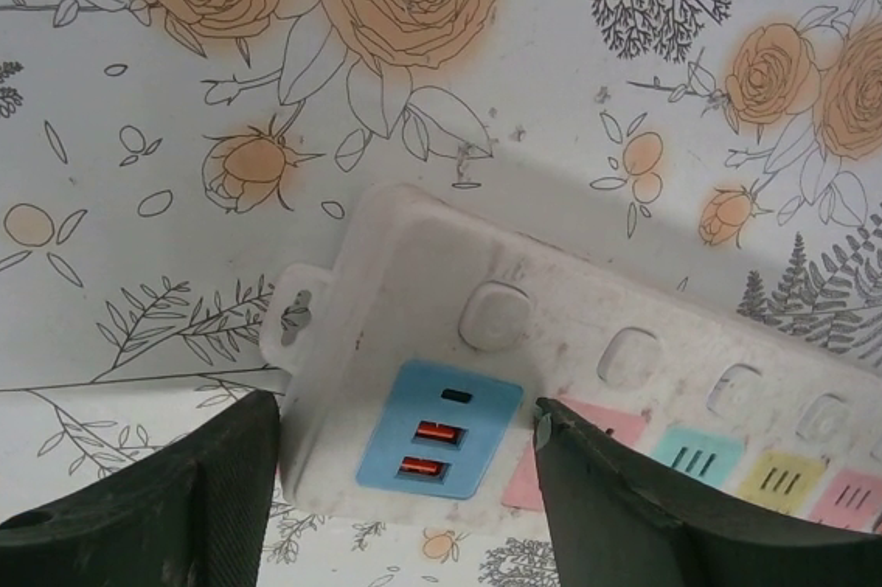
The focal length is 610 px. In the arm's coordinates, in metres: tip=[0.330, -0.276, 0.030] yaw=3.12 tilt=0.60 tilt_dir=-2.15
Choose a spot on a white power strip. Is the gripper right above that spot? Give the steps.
White power strip: at (775, 421)
Where the gripper would land: (404, 407)
Gap right in the picture ≈ 0.114 m
Gap up in the picture ≈ -0.020 m
Picture right, in the arm's axes = (cos(yaw), sin(yaw)) = (cos(3.12), sin(3.12)) = (-1.000, 0.022)
Picture up, in the arm's axes = (-sin(yaw), cos(yaw)) = (-0.022, -1.000)
Move = gap right · picture right + gap up · picture up = 0.114 · (-1.000, 0.022) + (-0.020) · (-0.022, -1.000) = (-0.114, 0.023) m
New position = tip + move = (0.330, -0.276) + (-0.114, 0.023) = (0.216, -0.253) m
Distance to move = √((-0.114)² + 0.023²) = 0.116 m
Lined up (within 0.02 m)? 0.116 ≥ 0.02, so no
